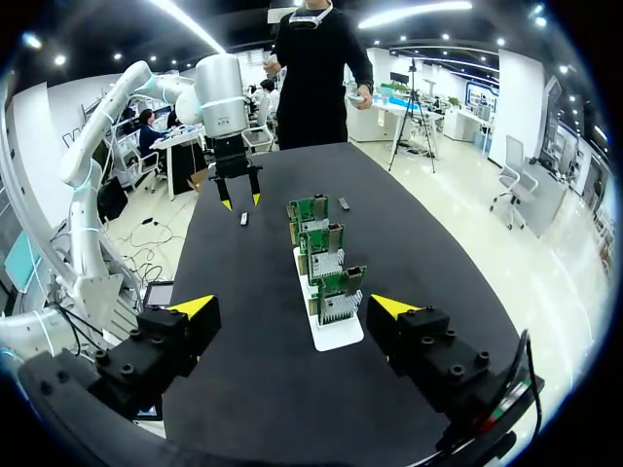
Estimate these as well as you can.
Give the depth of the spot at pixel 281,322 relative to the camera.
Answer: It's roughly 324 millimetres from the lens.
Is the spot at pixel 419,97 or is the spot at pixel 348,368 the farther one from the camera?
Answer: The spot at pixel 419,97, I'd say.
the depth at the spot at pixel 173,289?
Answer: Estimated at 387 millimetres.
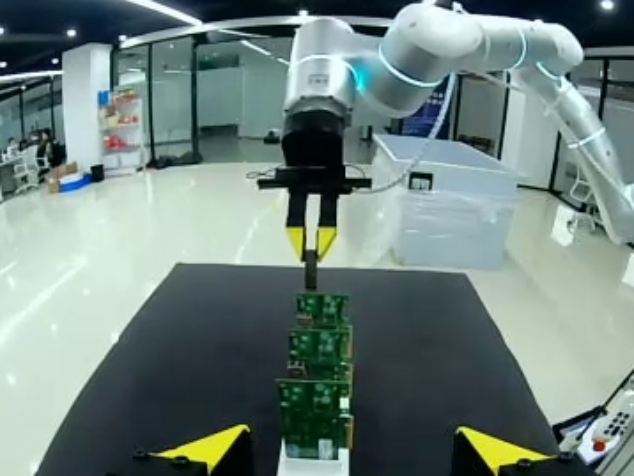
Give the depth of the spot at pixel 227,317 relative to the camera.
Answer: It's roughly 655 millimetres from the lens.
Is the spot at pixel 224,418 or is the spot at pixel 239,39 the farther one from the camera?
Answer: The spot at pixel 239,39, I'd say.
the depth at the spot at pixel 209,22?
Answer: Estimated at 5150 millimetres.
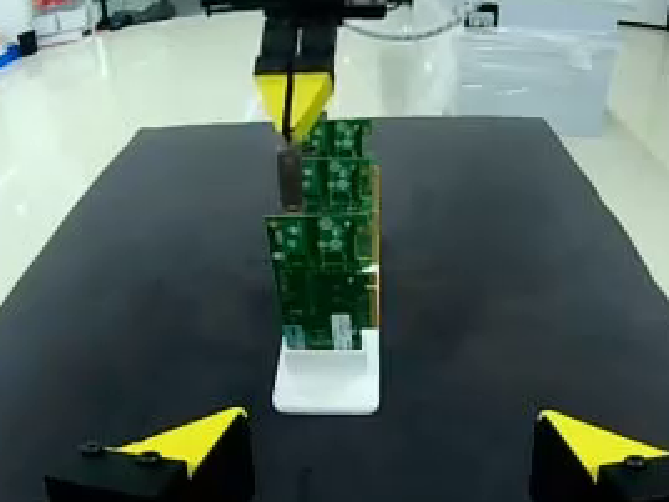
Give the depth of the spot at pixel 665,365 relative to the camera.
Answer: It's roughly 375 millimetres from the lens.
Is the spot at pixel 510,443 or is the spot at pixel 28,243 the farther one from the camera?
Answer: The spot at pixel 28,243, I'd say.
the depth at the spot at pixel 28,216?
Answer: Estimated at 2208 millimetres.
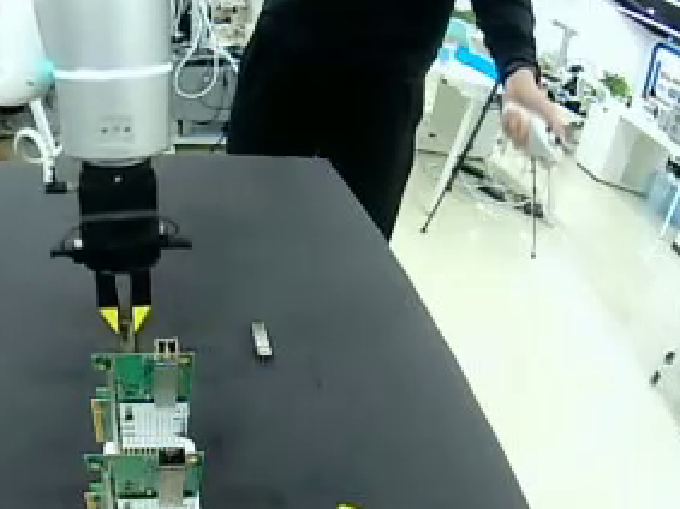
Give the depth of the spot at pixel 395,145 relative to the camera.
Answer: It's roughly 1116 millimetres from the lens.
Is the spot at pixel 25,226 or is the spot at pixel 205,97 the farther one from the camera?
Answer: The spot at pixel 205,97, I'd say.
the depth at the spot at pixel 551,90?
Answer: Estimated at 2876 millimetres.
